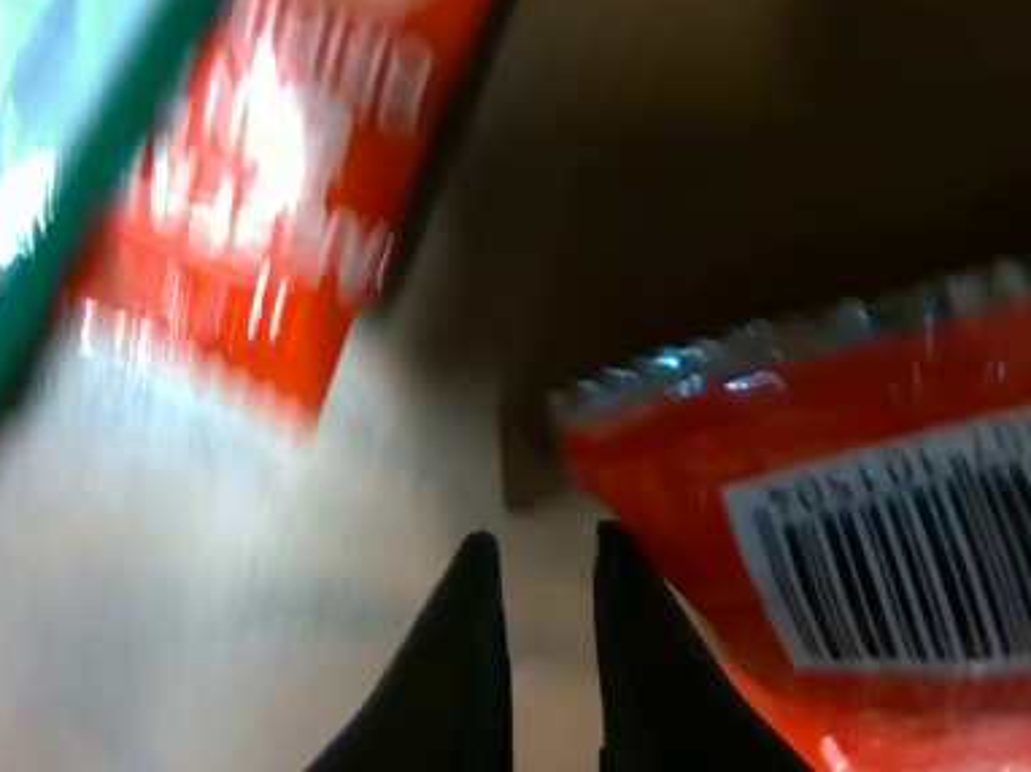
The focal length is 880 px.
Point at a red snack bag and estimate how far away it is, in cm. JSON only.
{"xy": [249, 241], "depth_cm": 8.2}
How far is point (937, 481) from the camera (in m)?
0.089
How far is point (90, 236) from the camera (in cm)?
8.1
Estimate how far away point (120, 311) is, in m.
0.087
